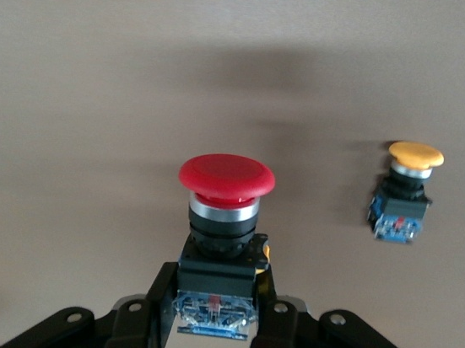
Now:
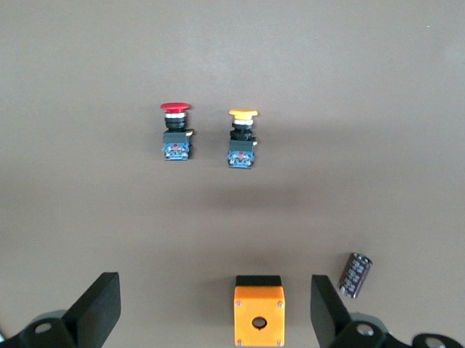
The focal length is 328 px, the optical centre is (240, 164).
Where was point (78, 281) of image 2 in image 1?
hidden
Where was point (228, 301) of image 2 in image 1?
out of view
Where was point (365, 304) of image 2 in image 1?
out of view
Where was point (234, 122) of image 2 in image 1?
[395, 170]
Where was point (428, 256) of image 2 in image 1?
out of view
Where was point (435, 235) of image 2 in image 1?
out of view
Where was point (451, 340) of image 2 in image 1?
on the gripper
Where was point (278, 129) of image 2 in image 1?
[455, 177]
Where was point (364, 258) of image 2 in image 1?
out of view
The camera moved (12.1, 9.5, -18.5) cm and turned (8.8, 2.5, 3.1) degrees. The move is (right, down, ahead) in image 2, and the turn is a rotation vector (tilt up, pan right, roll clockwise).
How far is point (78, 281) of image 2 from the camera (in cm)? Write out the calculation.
Same point in image 1: hidden, so can't triangulate
Depth: about 53.2 cm
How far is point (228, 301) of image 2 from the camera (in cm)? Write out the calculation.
Same point in image 1: out of view, so can't triangulate
Depth: about 53.1 cm
